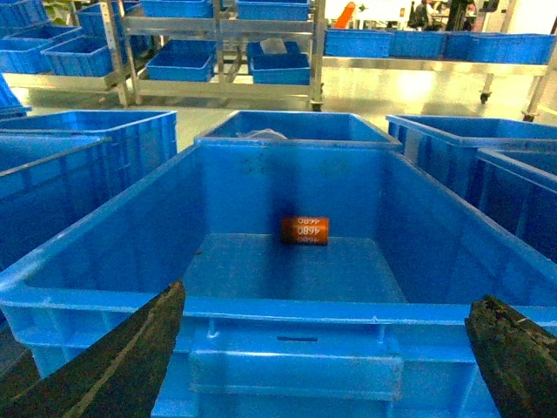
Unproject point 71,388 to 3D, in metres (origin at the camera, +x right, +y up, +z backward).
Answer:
(-0.039, -0.032, -0.064)

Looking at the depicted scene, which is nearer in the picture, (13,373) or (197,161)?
(13,373)

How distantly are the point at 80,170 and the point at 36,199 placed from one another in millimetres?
100

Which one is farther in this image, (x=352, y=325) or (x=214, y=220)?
(x=214, y=220)

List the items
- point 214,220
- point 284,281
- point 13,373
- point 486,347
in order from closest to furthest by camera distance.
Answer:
point 486,347
point 13,373
point 284,281
point 214,220

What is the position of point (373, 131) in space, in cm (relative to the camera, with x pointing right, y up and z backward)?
(18.5, 17.7, -72.6)

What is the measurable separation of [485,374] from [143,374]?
0.297ft

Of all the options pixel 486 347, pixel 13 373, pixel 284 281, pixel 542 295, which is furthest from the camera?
pixel 284 281

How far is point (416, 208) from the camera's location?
1.372ft

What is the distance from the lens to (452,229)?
32.6cm

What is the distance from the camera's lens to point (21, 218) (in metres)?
0.39

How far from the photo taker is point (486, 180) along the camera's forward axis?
0.55 m

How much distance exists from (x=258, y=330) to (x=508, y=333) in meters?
0.12

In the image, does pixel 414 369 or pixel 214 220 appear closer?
pixel 414 369

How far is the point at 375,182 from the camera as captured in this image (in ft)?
1.84

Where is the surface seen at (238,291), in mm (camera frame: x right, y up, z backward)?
(-61, -99, -463)

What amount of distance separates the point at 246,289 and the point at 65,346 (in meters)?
0.29

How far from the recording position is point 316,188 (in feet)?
1.87

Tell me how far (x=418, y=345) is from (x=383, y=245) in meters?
0.37

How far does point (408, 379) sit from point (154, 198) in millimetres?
289

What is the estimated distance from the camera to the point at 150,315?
0.274ft

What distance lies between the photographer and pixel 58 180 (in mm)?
458

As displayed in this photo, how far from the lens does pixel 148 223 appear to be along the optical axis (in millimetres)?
350
